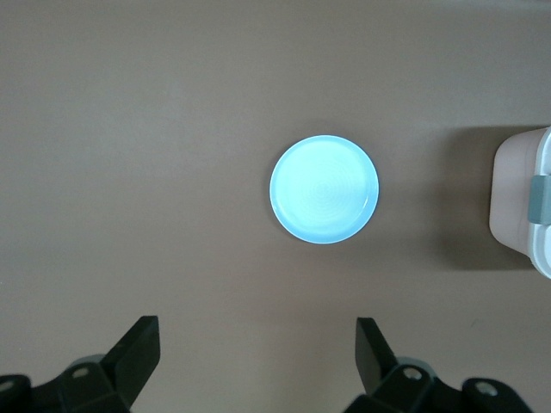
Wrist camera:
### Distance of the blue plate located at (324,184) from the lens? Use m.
approximately 0.58 meters

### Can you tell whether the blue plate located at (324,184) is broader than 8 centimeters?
yes

